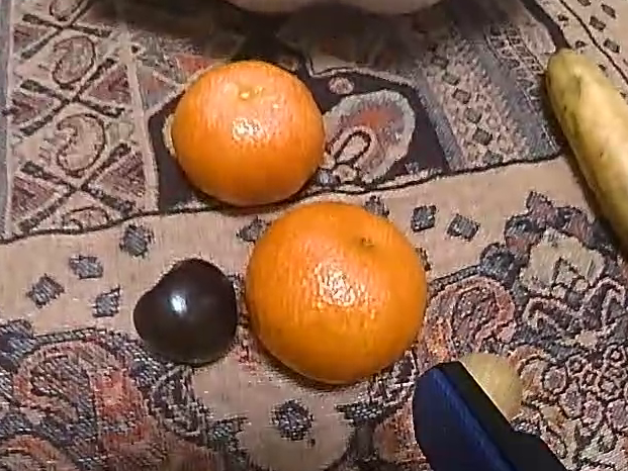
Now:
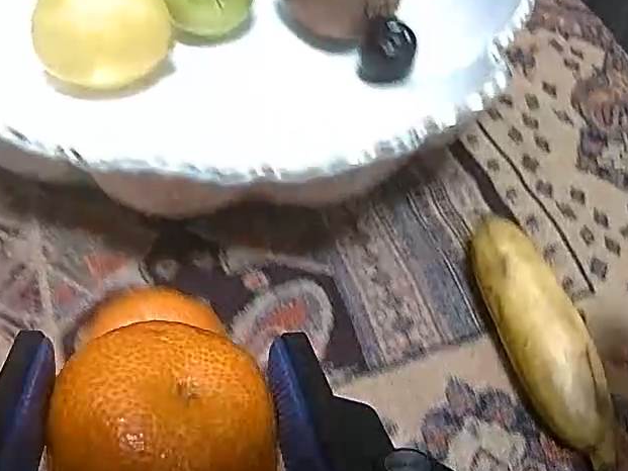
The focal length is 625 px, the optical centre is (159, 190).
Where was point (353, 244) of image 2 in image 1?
[433, 65]
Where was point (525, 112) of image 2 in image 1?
out of view
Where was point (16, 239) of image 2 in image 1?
[105, 39]
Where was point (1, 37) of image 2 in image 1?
out of view
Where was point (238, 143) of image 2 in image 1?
out of view
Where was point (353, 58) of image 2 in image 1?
out of view
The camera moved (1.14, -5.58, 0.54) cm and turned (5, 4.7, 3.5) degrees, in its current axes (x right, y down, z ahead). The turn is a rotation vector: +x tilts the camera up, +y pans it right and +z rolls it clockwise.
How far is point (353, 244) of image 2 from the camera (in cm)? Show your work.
Same point in image 1: (433, 65)
Lens distortion: too large to triangulate
Depth by eye ≈ 23.3 cm
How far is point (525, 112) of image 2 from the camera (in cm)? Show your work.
Same point in image 1: out of view, so can't triangulate
Depth by eye ≈ 26.8 cm
